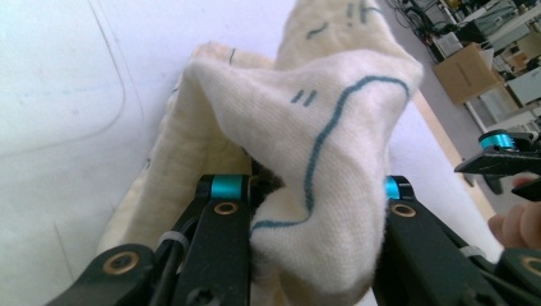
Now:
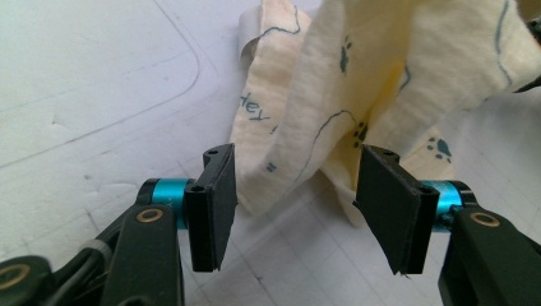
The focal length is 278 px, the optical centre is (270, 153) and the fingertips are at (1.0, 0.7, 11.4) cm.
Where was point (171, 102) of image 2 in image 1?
[72, 144]
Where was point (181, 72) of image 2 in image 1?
[99, 107]
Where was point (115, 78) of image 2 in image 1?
[4, 99]
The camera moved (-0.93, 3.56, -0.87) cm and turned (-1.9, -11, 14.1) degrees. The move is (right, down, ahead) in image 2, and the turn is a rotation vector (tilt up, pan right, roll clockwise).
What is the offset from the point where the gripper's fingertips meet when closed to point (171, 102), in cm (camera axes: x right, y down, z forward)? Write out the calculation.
In image 1: (72, 144)
Lens distortion: small
Without the rotation = (72, 144) rotated by (1.9, 11, -14.1) degrees = (145, 174)
Shift in y = 174 - 102 = 72 px
Pixels from centre = 174 - 153 = 21 px
Depth = (focal length · move down - pixels from centre · move ahead) / shift = (278 · 3.56 - 21 · (-0.87)) / 72 = (989.68 - (-18.27)) / 72 = 1007.95 / 72 = 14.0 cm
Right of the camera = (x - centre x) · depth / focal length = (171 - 270) · 14.0 / 278 = -5.0 cm
Down from the camera = (y - centre y) · depth / focal length = (102 - 153) · 14.0 / 278 = -2.6 cm
Offset = (right, down, depth) - fingertips = (-5.0, -2.6, 14.0) - (1.0, 0.7, 11.4) = (-6.0, -3.3, 2.6) cm
Would the fingertips close on that exact spot? no
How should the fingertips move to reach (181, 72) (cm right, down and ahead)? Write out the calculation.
In image 1: (99, 107)
Lens distortion: small
Without the rotation = (99, 107) rotated by (1.9, 11, -14.1) degrees = (158, 135)
Shift in y = 135 - 72 = 63 px
Pixels from centre = 135 - 153 = -18 px
Depth = (focal length · move down - pixels from centre · move ahead) / shift = (278 · 3.56 - (-18) · (-0.87)) / 63 = (989.68 - 15.66) / 63 = 974.02 / 63 = 15.5 cm
Right of the camera = (x - centre x) · depth / focal length = (181 - 270) · 15.5 / 278 = -5.0 cm
Down from the camera = (y - centre y) · depth / focal length = (72 - 153) · 15.5 / 278 = -4.5 cm
Offset = (right, down, depth) - fingertips = (-5.0, -4.5, 15.5) - (1.0, 0.7, 11.4) = (-6.0, -5.2, 4.1) cm
Would the fingertips close on that exact spot? no
